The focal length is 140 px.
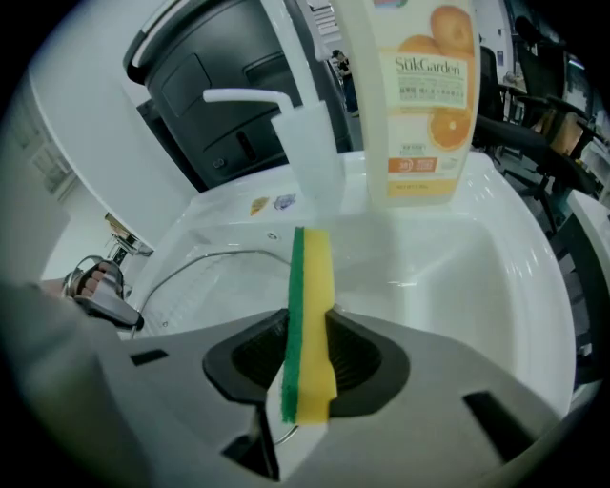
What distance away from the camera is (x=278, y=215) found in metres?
0.209

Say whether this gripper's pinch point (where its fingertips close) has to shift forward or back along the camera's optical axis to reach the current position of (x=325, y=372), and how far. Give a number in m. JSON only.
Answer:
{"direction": "back", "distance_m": 0.024}

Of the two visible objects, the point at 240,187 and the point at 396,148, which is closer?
the point at 396,148

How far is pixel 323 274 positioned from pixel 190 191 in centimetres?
54.3

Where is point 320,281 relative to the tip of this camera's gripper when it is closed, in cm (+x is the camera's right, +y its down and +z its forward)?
(1.8, -1.9, 0.4)

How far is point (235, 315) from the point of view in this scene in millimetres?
233

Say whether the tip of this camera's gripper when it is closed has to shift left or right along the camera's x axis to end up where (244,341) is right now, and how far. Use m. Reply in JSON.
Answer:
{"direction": "left", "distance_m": 0.023}

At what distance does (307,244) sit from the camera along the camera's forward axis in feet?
0.413

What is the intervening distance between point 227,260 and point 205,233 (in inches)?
4.03

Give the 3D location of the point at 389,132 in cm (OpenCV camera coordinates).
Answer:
(6.2, -7.9, 8.4)

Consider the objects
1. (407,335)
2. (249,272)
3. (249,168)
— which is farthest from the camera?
(249,168)

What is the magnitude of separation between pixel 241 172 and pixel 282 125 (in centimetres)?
38.0

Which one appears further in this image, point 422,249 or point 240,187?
point 240,187

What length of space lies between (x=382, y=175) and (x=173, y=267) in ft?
1.529

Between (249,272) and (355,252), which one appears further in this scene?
(249,272)

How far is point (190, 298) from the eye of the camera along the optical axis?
0.234 metres

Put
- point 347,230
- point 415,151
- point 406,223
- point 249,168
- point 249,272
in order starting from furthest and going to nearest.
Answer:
1. point 249,168
2. point 249,272
3. point 347,230
4. point 406,223
5. point 415,151

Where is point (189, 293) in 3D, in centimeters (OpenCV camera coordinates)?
(-24.5, 11.4, 24.2)

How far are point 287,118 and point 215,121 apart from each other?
0.370 m

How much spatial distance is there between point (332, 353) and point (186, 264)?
382 mm

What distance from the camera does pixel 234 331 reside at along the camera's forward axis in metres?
0.066

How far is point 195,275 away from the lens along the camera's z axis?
27.2 centimetres

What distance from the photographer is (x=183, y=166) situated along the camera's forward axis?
0.413 meters

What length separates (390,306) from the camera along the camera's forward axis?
0.206 metres

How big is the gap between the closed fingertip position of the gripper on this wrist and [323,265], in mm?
39

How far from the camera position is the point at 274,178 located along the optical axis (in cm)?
25.1

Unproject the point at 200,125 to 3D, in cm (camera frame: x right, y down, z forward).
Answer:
(-30.7, -33.1, 29.5)
